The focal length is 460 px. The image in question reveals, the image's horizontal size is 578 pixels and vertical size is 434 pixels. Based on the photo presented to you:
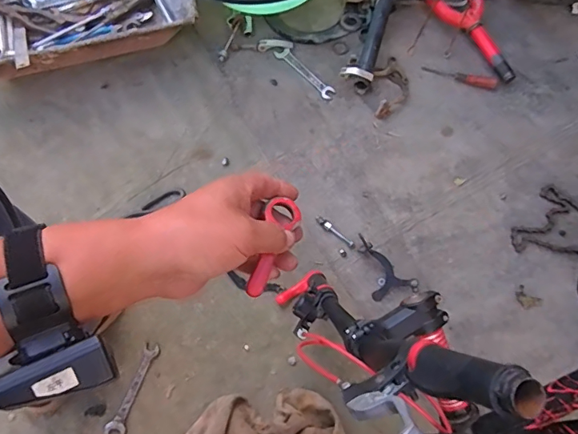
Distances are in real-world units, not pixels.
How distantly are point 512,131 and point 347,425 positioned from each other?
604 millimetres

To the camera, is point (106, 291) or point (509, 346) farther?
point (509, 346)

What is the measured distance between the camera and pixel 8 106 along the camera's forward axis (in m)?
0.90

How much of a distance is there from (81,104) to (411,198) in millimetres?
663

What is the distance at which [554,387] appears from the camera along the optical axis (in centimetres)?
55.2

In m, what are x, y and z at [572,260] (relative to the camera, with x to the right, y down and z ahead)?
(0.486, 0.075, 0.794)

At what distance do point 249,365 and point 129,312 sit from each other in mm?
222

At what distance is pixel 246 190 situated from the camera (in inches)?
14.31

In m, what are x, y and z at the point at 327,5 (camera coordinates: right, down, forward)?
(0.081, -0.440, 0.963)

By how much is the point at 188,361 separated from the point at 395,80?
64.1 cm

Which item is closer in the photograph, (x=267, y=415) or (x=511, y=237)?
(x=267, y=415)

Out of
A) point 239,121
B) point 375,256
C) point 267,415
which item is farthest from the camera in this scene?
point 239,121

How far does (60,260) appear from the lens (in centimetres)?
28.6

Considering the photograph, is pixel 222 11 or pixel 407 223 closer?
pixel 407 223

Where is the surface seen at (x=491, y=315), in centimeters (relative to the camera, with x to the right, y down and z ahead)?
(33.4, 16.3, 76.6)

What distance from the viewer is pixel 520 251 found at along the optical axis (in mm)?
796

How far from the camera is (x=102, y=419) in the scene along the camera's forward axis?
715mm

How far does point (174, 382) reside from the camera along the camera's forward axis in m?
0.74

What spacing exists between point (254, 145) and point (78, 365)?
62.5 cm

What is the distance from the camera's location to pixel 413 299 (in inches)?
20.25

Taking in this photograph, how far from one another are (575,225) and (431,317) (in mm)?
460

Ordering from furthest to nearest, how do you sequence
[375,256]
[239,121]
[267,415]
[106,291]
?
[239,121] > [375,256] > [267,415] > [106,291]

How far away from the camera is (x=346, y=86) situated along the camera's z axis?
35.70 inches
